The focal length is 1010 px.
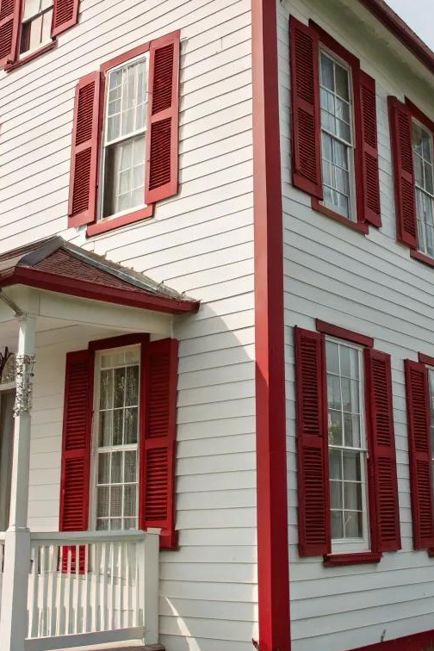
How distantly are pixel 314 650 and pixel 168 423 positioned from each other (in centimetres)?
218

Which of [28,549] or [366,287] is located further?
[366,287]

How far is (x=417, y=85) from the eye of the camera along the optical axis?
1210cm

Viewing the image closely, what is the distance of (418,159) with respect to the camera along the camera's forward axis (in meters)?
12.2

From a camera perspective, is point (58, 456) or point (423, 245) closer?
point (58, 456)

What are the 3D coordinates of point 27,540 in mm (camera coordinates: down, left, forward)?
(1526, 1358, 7476)

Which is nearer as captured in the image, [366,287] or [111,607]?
[111,607]

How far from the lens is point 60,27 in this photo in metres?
11.4

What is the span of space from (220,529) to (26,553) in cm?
163

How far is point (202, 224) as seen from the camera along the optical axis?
357 inches

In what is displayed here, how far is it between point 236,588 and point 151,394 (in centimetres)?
186

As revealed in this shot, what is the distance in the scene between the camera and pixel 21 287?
7.81 metres

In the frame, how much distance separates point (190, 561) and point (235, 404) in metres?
1.34

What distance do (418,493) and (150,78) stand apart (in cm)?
506

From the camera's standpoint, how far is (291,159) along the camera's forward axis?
900cm

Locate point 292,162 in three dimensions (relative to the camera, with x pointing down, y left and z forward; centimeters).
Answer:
(-148, -68, 899)

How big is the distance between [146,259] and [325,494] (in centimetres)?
275

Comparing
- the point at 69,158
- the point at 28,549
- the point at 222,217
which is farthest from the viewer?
the point at 69,158

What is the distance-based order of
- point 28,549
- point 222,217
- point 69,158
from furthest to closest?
point 69,158 > point 222,217 > point 28,549

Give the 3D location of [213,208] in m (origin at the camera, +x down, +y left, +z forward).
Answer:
(-1.05, 0.03, 8.98)

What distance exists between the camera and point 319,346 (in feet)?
29.5

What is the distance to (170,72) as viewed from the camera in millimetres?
9728

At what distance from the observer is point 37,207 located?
444 inches
